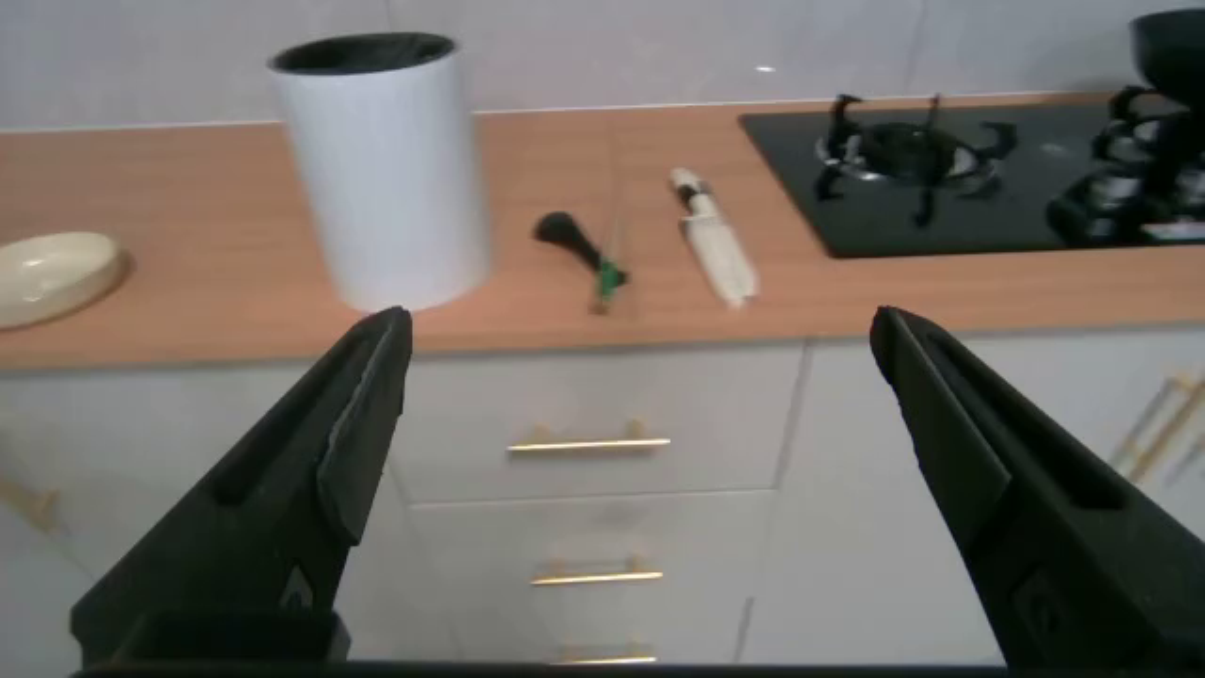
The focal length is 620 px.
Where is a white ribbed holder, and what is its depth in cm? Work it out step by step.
Location: (377, 170)
Opposite edges: (305, 188), (476, 152)
Size in the image = sqrt((476 - 305)^2 + (188 - 152)^2) = 175 px
Actual size: about 11.4 cm
Depth = focal length * actual size / size in the image = 620 * 11.4 / 175 = 40.4 cm
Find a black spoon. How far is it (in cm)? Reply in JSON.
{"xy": [563, 238], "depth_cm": 50.0}
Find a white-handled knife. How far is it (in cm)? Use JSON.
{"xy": [712, 234], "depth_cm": 49.9}
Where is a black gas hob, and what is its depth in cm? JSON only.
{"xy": [980, 170], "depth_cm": 59.6}
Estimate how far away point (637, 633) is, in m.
0.708
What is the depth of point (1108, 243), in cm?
49.7
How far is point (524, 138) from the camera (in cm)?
72.3
